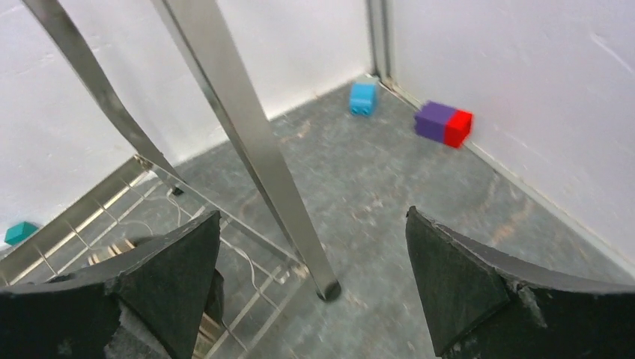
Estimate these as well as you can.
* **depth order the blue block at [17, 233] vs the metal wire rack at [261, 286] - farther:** blue block
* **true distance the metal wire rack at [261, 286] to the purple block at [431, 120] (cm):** 26.5
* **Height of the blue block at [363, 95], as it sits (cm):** 3.2
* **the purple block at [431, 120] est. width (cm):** 3.9
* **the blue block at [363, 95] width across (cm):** 3.5
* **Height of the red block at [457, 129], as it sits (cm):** 3.3
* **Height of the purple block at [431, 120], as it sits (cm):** 3.3
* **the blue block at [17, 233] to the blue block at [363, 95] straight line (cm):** 52.6
